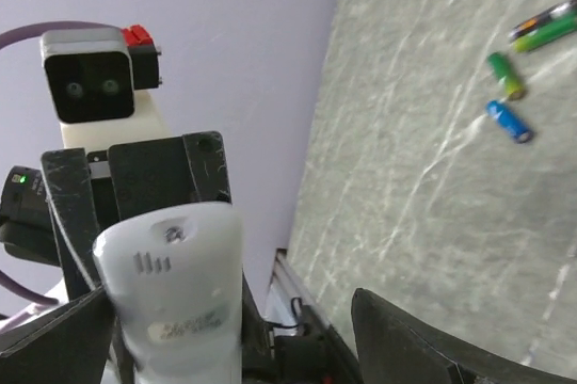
Question: The thin blue battery — how far ahead of the fingertips along the approach axis?
Answer: Approx. 178mm.

Question: The thin blue battery — left of the gripper or not? Reply YES or NO.
Answer: NO.

